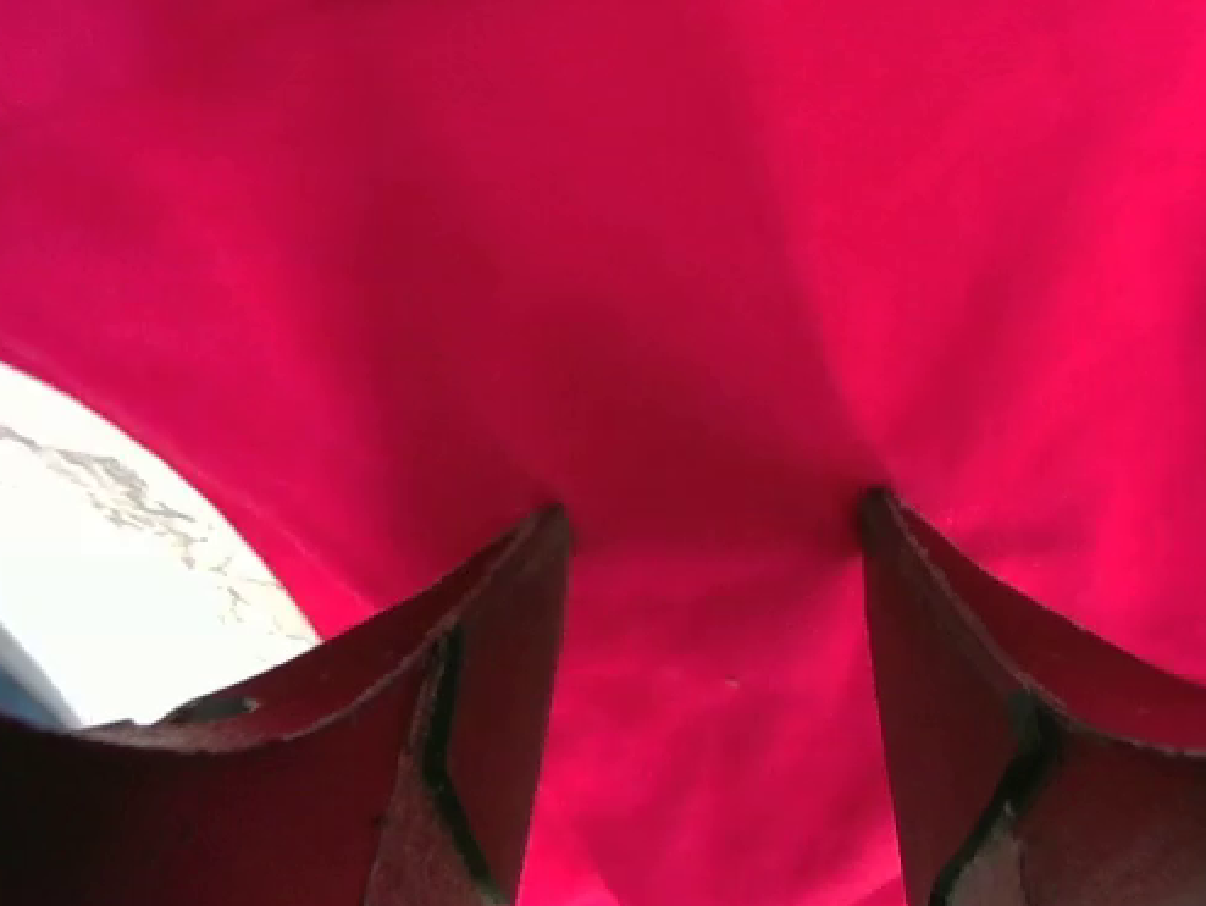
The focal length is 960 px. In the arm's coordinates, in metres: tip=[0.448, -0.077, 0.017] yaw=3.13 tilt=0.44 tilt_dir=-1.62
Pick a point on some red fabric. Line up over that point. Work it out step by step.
Red fabric: at (692, 174)
Going straight down, the gripper lands at: (708, 523)
Gap right in the image ≈ -0.002 m
Gap up in the image ≈ 0.054 m
Image right, in the arm's axes = (cos(yaw), sin(yaw)) = (cos(3.13), sin(3.13)) = (-1.000, 0.012)
Image up, in the arm's axes = (-sin(yaw), cos(yaw)) = (-0.012, -1.000)
Move = gap right × image right + gap up × image up = -0.002 × (-1.000, 0.012) + 0.054 × (-0.012, -1.000) = (0.001, -0.054) m
New position = tip + move = (0.448, -0.077) + (0.001, -0.054) = (0.449, -0.131) m
Length of the move = √(0.001² + (-0.054)²) = 0.054 m
Already lined up (within 0.02 m)? 0.054 ≥ 0.02, so no
